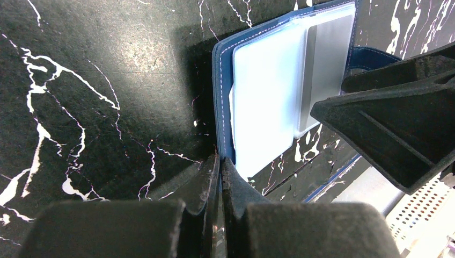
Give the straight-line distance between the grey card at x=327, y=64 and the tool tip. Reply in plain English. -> The grey card at x=327, y=64 is 11.3 centimetres away.
